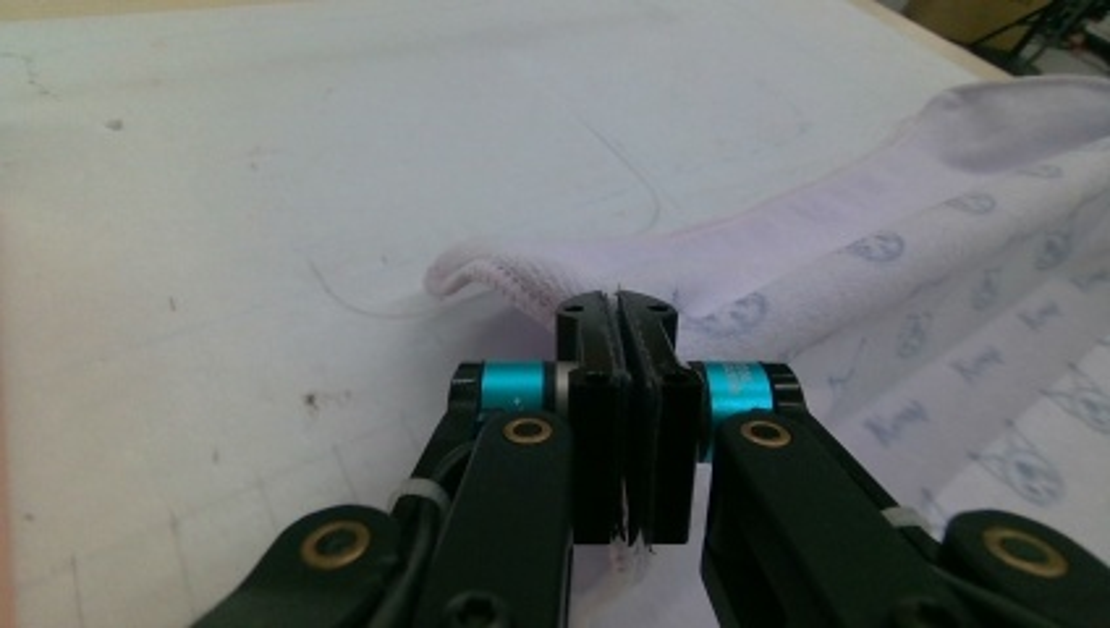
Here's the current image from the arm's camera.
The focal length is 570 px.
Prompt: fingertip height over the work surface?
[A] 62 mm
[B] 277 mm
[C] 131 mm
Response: [A]

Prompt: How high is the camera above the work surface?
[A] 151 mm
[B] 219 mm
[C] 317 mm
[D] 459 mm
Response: [A]

